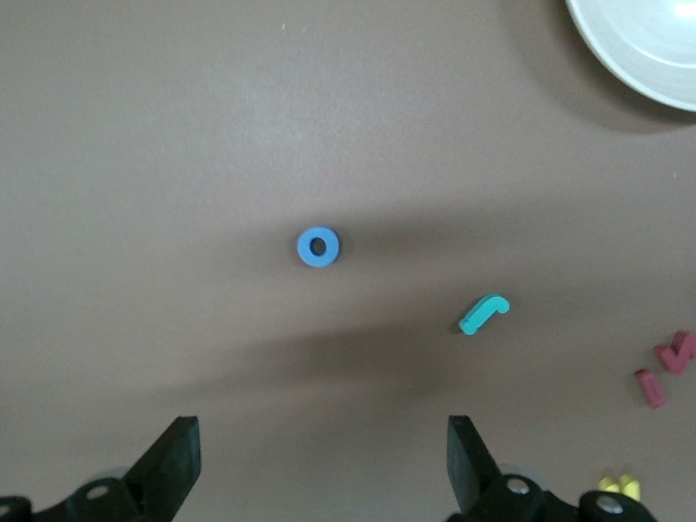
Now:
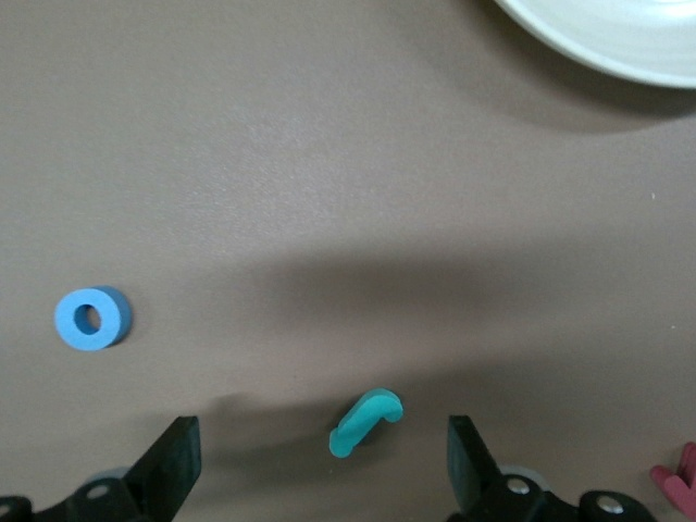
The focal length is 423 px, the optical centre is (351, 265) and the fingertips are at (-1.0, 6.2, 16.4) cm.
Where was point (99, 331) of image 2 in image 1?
[324, 254]
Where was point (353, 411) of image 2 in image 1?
[476, 307]
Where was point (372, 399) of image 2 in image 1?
[490, 300]
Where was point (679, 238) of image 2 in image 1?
[687, 203]
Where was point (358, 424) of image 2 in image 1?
[480, 315]
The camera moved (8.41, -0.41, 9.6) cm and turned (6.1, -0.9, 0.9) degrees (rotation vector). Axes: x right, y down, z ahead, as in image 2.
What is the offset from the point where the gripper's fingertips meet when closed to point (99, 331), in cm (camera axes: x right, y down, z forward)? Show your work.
In image 1: (324, 254)
Lens distortion: small
With the camera's turn undone = (324, 254) rotated by (-6.1, 0.9, -0.9) degrees = (331, 299)
Parallax in x = 331 − 99 = 232 px
Pixels from centre = 331 − 351 = -20 px
Depth = (focal length × move right − pixels from centre × move ahead) ÷ parallax = (423 × 8.41 − (-20) × 9.6) ÷ 232 = (3557.43 − (-192)) ÷ 232 = 3749.43 ÷ 232 = 16.2 cm
Right of the camera ≈ -9.8 cm
Down from the camera ≈ 2.5 cm
From the fingertips = (right, down, depth) − fingertips = (-9.8, 2.5, 16.2) − (-1.0, 6.2, 16.4) = (-8.8, -3.7, -0.2) cm
If I closed now, would that point be between the fingertips? no
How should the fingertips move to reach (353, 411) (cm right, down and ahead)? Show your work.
In image 1: (476, 307)
Lens distortion: small
With the camera's turn undone = (476, 307) rotated by (-6.1, 0.9, -0.9) degrees = (486, 351)
Parallax in x = 486 − 353 = 133 px
Pixels from centre = 486 − 351 = 135 px
Depth = (focal length × move right − pixels from centre × move ahead) ÷ parallax = (423 × 8.41 − 135 × 9.6) ÷ 133 = (3557.43 − 1296) ÷ 133 = 2261.43 ÷ 133 = 17.0 cm
Right of the camera = (x − centre x) × depth ÷ focal length = (353 − 351) × 17.0 ÷ 423 = 0.1 cm
Down from the camera = (y − centre y) × depth ÷ focal length = (411 − 265) × 17.0 ÷ 423 = 5.9 cm
From the fingertips = (right, down, depth) − fingertips = (0.1, 5.9, 17.0) − (-1.0, 6.2, 16.4) = (1.1, -0.3, 0.6) cm
If I closed now, would that point be between the fingertips? maybe
